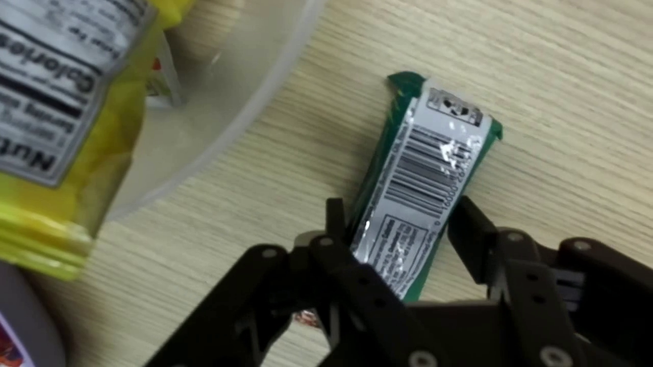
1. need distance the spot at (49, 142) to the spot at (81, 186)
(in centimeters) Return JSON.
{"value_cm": 1.1}
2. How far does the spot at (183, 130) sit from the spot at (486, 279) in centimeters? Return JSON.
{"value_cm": 12.5}
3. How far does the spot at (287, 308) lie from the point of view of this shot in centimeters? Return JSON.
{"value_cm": 11.4}
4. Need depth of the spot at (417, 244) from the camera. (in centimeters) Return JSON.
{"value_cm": 15.4}
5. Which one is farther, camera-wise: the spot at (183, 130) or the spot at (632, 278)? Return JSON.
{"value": "spot at (183, 130)"}
